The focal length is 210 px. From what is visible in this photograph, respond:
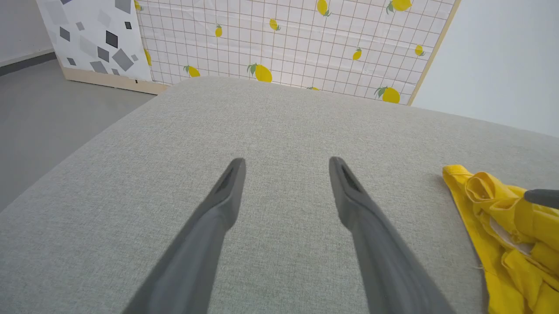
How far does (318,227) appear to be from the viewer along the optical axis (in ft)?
0.659

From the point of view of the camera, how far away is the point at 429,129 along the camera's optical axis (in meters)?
0.363

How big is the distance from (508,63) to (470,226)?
1.252 meters

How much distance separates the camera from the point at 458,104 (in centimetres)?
109.2

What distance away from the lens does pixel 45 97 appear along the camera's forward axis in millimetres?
1012

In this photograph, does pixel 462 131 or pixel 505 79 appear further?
pixel 505 79

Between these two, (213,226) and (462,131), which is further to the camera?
(462,131)

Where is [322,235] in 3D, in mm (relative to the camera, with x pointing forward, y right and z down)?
(195, 40, 80)

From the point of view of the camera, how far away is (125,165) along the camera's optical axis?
0.242m

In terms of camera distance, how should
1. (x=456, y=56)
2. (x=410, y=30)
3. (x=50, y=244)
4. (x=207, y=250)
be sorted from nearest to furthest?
(x=207, y=250), (x=50, y=244), (x=410, y=30), (x=456, y=56)

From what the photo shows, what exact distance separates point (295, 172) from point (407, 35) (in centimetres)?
86.0

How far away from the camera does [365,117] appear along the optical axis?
37.0 cm

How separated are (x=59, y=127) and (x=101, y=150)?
0.927 m

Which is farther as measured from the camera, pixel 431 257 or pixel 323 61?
pixel 323 61

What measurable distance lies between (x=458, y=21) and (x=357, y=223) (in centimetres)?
124.2

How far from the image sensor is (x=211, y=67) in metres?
0.981

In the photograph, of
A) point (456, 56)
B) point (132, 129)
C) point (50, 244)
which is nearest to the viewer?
point (50, 244)

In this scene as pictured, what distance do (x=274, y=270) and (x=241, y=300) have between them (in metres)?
0.033

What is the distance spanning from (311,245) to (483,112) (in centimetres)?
142.7

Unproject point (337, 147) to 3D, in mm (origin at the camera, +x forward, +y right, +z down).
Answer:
(289, 79, -2)

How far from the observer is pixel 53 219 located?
0.185 meters

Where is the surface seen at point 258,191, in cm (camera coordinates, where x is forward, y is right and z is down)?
(22.6, -2.1, 4.5)

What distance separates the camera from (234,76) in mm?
988
